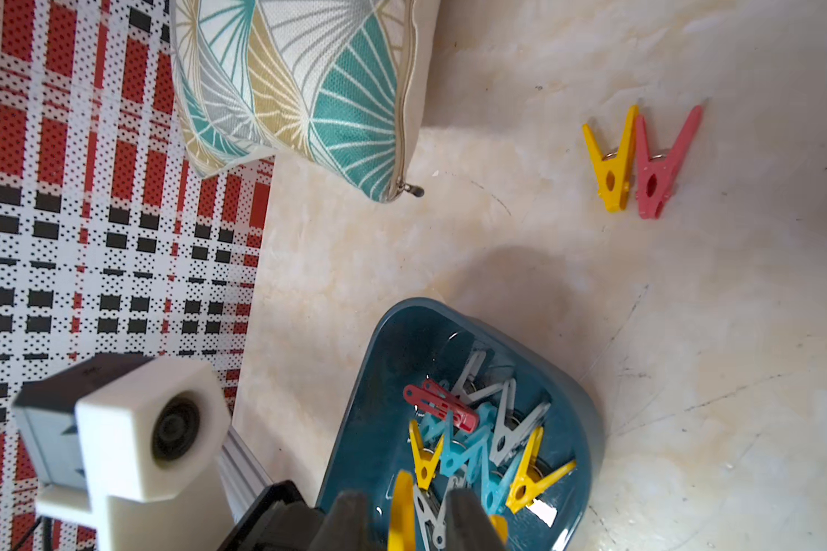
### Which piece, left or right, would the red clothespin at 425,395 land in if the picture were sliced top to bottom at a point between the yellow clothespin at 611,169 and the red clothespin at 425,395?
left

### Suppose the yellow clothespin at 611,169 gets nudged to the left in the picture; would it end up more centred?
yes

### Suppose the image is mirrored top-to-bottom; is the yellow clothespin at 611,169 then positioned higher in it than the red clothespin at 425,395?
no

